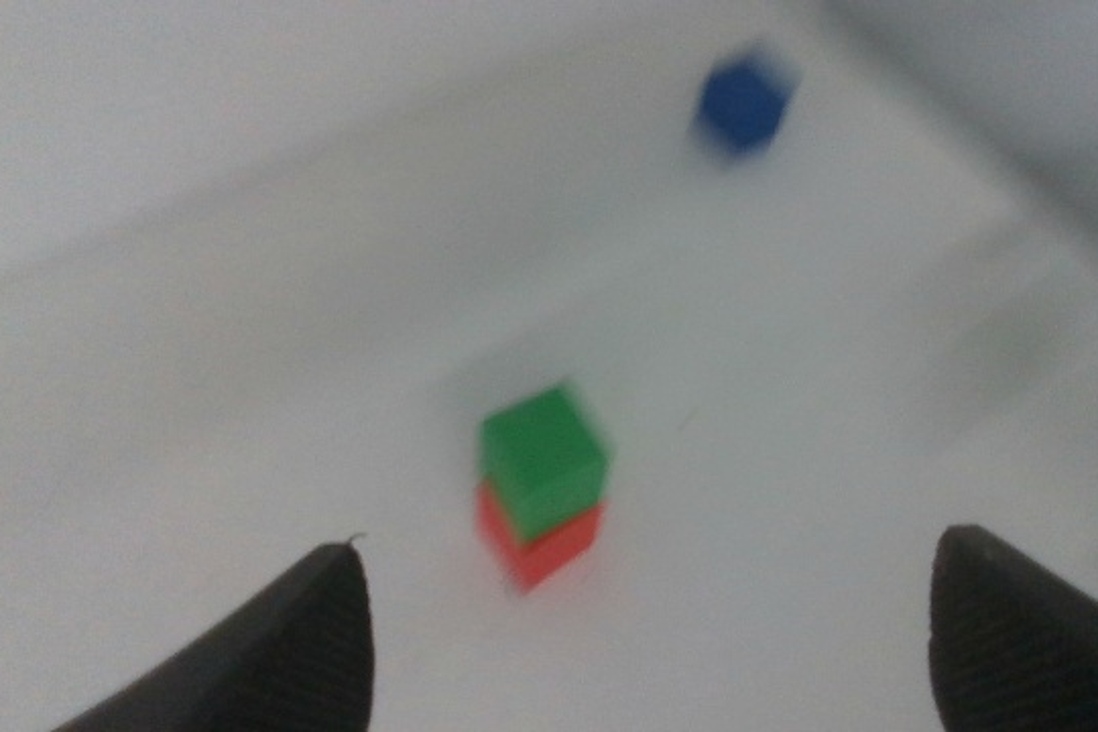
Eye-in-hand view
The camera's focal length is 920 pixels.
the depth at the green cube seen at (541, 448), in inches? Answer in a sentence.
Relative to the camera, the green cube seen at (541, 448) sits at a depth of 17.6 inches.
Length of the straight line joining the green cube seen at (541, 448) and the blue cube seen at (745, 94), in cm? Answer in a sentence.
The direct distance between the green cube seen at (541, 448) and the blue cube seen at (745, 94) works out to 37.7 centimetres.
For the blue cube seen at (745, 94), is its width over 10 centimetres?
no
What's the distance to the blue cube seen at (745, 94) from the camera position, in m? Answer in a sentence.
Seen from the camera, the blue cube seen at (745, 94) lies at a depth of 0.699 metres.
